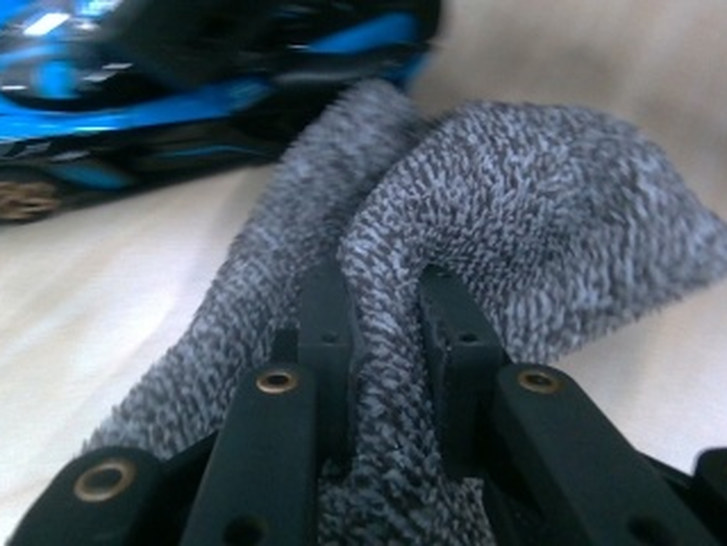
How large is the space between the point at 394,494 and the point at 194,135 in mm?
96

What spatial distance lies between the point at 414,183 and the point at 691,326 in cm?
9.9

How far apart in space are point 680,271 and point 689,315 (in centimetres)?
5.7

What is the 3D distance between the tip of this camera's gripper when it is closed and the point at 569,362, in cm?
5.7

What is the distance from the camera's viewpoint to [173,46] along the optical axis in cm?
9.9

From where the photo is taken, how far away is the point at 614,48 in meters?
0.181

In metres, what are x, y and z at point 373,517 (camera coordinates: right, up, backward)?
(0.001, -0.036, -0.073)

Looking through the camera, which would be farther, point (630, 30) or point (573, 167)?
point (630, 30)

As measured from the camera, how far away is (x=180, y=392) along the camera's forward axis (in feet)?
0.291

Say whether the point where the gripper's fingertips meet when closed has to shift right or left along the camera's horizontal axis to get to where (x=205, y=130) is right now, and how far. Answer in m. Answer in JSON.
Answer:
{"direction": "left", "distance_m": 0.042}

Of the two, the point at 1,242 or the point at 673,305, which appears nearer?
the point at 1,242

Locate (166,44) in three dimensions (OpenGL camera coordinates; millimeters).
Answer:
(-40, 47, -98)

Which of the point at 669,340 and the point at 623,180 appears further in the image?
the point at 669,340

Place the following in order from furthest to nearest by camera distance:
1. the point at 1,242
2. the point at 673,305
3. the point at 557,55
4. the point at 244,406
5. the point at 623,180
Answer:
the point at 557,55
the point at 673,305
the point at 1,242
the point at 623,180
the point at 244,406

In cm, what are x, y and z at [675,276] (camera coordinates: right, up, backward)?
(5.9, -0.1, -9.7)

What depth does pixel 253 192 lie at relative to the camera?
0.139m

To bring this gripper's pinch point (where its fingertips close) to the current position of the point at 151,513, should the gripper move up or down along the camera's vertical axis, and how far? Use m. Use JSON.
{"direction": "down", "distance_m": 0.019}

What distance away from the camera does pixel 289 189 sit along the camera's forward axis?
0.116m

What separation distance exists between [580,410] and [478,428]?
1.6 cm

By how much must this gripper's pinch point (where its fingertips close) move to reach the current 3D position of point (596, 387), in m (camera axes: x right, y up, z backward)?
(0.058, -0.022, -0.017)

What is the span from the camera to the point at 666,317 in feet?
0.466

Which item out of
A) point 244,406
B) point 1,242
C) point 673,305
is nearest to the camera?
point 244,406

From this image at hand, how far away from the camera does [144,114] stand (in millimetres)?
116

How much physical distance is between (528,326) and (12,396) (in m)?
0.116

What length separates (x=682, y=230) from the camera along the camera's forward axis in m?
0.098

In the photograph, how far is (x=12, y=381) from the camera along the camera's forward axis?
0.111 meters

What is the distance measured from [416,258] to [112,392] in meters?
0.079
